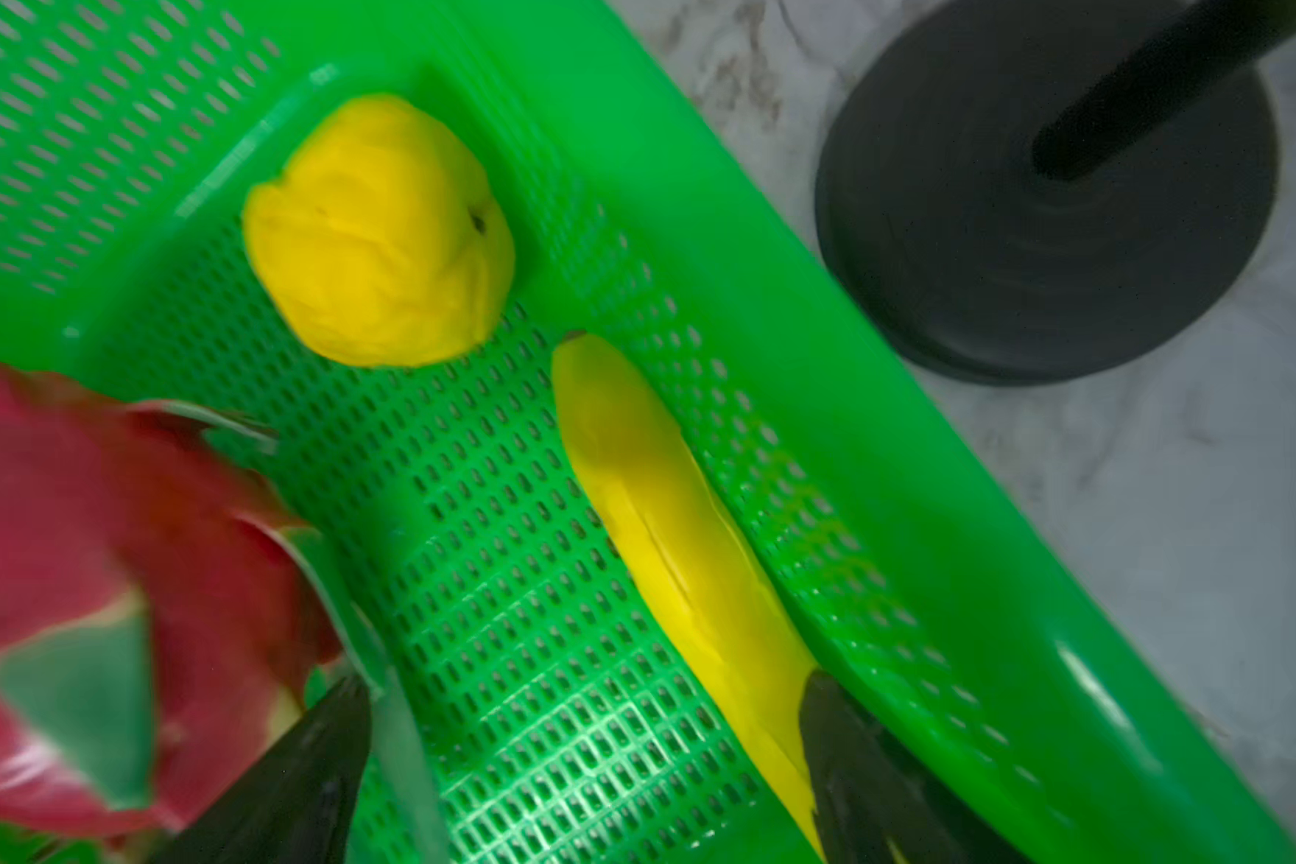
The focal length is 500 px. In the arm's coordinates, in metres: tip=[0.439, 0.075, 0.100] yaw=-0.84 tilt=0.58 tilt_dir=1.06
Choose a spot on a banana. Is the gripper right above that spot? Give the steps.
Banana: at (679, 546)
Spot straight below the gripper: (628, 595)
Error right in the image ~ 0.018 m
Error up in the image ~ 0.020 m
Image right, in the arm's axes = (cos(yaw), sin(yaw)) = (cos(-0.84), sin(-0.84)) = (0.667, -0.745)
Image up, in the arm's axes = (-sin(yaw), cos(yaw)) = (0.745, 0.667)
Move = error right * image right + error up * image up = 0.018 * (0.667, -0.745) + 0.020 * (0.745, 0.667) = (0.027, 0.000) m
Target = tip + move = (0.439, 0.075) + (0.027, 0.000) = (0.466, 0.075) m
Distance to move = sqrt(0.027**2 + 0.000**2) = 0.027 m
Lined up (within 0.02 m)? 0.027 >= 0.02, so no
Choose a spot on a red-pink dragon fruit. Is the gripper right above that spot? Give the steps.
Red-pink dragon fruit: at (43, 592)
Spot straight below the gripper: (628, 595)
Error right in the image ~ -0.112 m
Error up in the image ~ 0.017 m
Image right, in the arm's axes = (cos(yaw), sin(yaw)) = (cos(-0.84), sin(-0.84)) = (0.667, -0.745)
Image up, in the arm's axes = (-sin(yaw), cos(yaw)) = (0.745, 0.667)
Move = error right * image right + error up * image up = -0.112 * (0.667, -0.745) + 0.017 * (0.745, 0.667) = (-0.062, 0.095) m
Target = tip + move = (0.439, 0.075) + (-0.062, 0.095) = (0.377, 0.170) m
Distance to move = sqrt((-0.062)**2 + 0.095**2) = 0.113 m
Lined up (within 0.02 m)? 0.113 >= 0.02, so no
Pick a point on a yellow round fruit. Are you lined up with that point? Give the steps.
Yellow round fruit: at (381, 233)
Spot straight below the gripper: (628, 595)
Error right in the image ~ -0.056 m
Error up in the image ~ 0.099 m
Image right, in the arm's axes = (cos(yaw), sin(yaw)) = (cos(-0.84), sin(-0.84)) = (0.667, -0.745)
Image up, in the arm's axes = (-sin(yaw), cos(yaw)) = (0.745, 0.667)
Move = error right * image right + error up * image up = -0.056 * (0.667, -0.745) + 0.099 * (0.745, 0.667) = (0.036, 0.108) m
Target = tip + move = (0.439, 0.075) + (0.036, 0.108) = (0.475, 0.183) m
Distance to move = sqrt(0.036**2 + 0.108**2) = 0.114 m
Lined up (within 0.02 m)? 0.114 >= 0.02, so no
